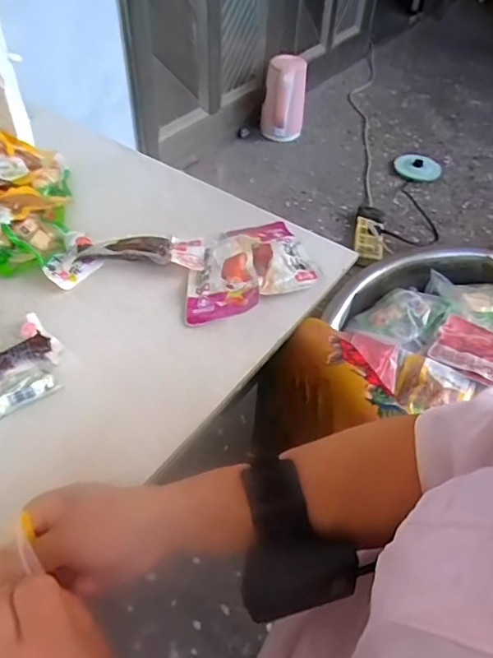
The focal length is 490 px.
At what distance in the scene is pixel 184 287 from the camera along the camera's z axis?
1.843ft

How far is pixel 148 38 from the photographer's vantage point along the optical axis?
126.6 centimetres

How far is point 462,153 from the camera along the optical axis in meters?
1.742

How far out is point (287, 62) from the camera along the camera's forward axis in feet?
5.217

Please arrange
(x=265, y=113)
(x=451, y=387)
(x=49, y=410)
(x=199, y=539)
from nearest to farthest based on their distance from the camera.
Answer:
(x=199, y=539) < (x=49, y=410) < (x=451, y=387) < (x=265, y=113)

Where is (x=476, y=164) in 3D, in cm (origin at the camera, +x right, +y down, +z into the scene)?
(80.1, -57.5, 171.6)

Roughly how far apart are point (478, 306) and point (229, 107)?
1.095 metres

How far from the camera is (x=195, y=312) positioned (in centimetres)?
53.1

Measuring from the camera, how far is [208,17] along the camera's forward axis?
1.421 meters

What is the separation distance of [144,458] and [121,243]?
0.873ft

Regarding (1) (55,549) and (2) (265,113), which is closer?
(1) (55,549)

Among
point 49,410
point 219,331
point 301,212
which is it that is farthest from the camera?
point 301,212

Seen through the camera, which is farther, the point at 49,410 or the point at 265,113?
the point at 265,113

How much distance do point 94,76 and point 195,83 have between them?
16.61 inches

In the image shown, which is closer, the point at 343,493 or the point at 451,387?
the point at 343,493

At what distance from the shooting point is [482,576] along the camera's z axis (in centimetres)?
19.9

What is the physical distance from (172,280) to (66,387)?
17.2 cm

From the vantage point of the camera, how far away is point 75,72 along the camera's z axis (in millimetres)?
1121

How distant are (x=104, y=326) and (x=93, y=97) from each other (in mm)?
876

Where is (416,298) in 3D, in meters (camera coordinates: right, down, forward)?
(0.337, -0.060, 0.976)

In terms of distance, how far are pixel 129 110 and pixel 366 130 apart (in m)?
0.937

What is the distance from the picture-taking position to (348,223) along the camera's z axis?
4.723 ft

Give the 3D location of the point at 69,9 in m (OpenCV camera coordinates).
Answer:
(-0.378, -0.682, 1.050)
